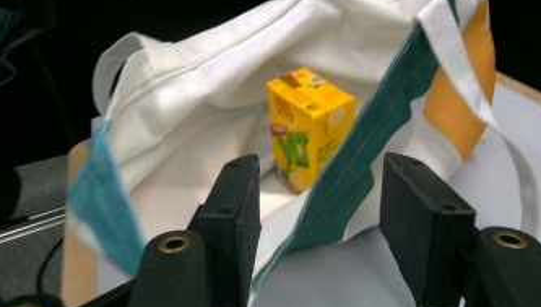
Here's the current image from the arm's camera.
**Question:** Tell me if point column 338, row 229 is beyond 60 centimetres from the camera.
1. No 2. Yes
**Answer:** 1

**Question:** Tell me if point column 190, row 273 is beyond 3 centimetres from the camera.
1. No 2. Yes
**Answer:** 2

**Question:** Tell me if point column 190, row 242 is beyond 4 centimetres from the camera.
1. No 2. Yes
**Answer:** 2

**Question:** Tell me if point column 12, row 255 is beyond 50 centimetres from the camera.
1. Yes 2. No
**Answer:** 1

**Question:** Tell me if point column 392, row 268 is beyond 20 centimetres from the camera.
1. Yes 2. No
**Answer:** 1

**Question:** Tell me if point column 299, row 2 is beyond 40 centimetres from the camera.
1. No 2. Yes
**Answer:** 1

